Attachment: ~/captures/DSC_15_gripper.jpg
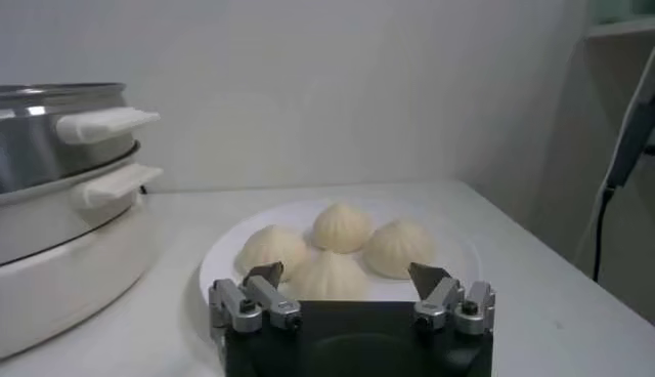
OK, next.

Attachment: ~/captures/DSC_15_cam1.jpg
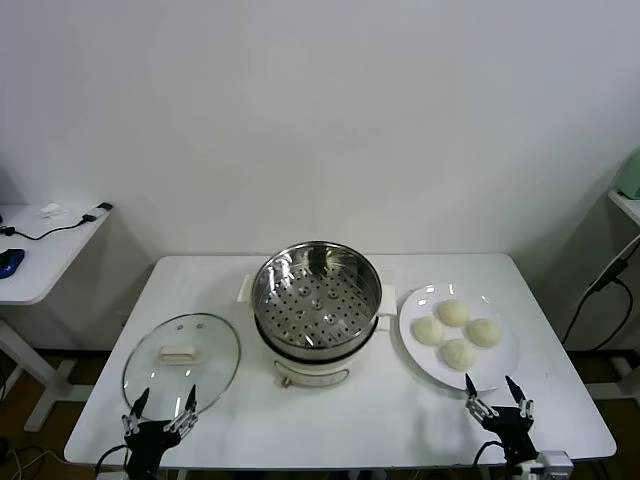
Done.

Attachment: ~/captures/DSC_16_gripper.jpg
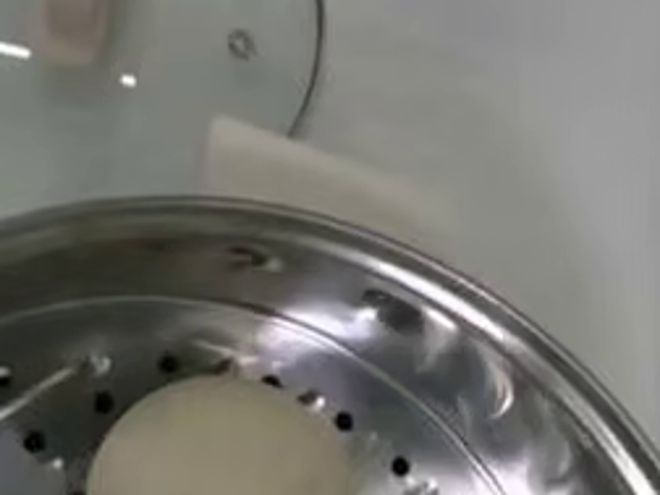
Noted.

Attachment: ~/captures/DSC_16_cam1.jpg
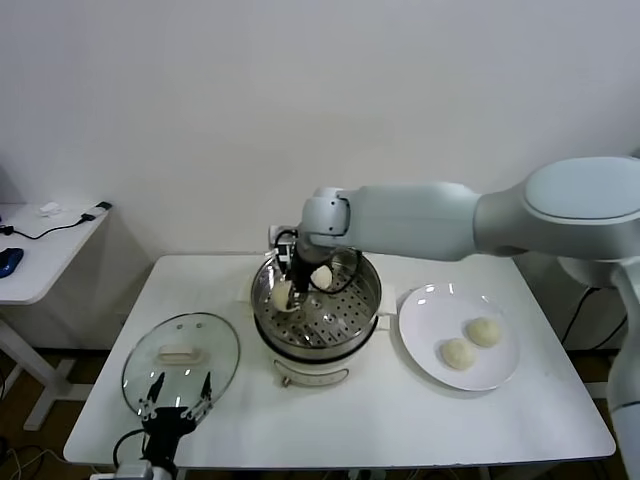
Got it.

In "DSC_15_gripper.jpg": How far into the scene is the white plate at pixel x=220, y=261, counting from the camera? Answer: The depth is 0.382 m.
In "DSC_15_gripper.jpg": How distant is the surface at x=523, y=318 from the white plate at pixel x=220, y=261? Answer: I get 0.321 m.
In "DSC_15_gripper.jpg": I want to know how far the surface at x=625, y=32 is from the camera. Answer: Maybe 0.543 m.
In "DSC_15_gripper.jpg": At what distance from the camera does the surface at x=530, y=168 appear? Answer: Roughly 0.709 m.
